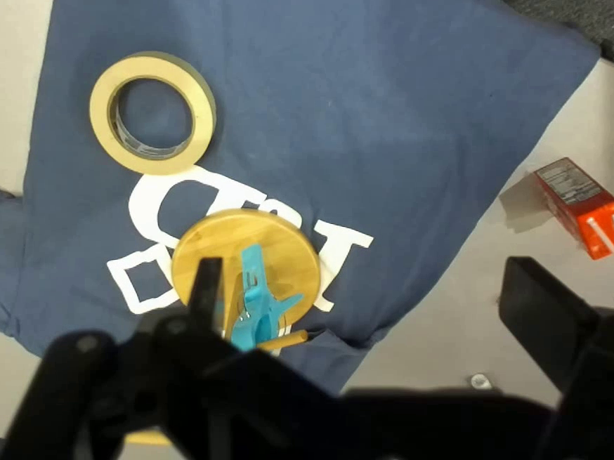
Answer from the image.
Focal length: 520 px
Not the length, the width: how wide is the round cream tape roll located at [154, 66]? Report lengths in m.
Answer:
0.119 metres
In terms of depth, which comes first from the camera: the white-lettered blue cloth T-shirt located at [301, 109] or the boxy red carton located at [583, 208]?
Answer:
the boxy red carton
